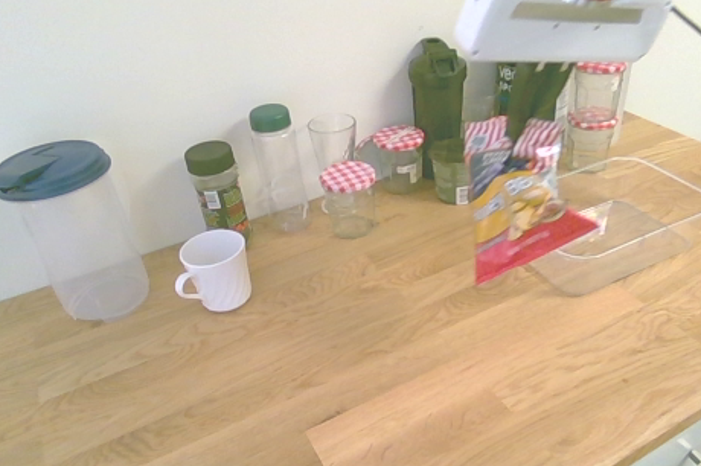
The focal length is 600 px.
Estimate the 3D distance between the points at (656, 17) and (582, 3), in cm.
8.4
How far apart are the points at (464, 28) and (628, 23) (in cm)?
15.9
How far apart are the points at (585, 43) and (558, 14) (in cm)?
4.7
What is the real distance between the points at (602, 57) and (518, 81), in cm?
7.9
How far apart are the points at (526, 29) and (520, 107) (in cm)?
9.1
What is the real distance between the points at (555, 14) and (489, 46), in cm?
6.3
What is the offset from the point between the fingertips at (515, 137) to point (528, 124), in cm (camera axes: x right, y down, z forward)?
0.7, -0.9, -2.5
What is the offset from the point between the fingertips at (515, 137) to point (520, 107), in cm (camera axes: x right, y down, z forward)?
-0.4, -2.1, -4.1
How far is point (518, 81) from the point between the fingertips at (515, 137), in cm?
6.7
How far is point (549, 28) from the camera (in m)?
0.517
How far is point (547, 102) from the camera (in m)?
0.592
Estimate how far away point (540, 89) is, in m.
0.575
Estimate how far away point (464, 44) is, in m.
0.511
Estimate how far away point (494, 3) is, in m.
0.481
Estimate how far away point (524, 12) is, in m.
0.500
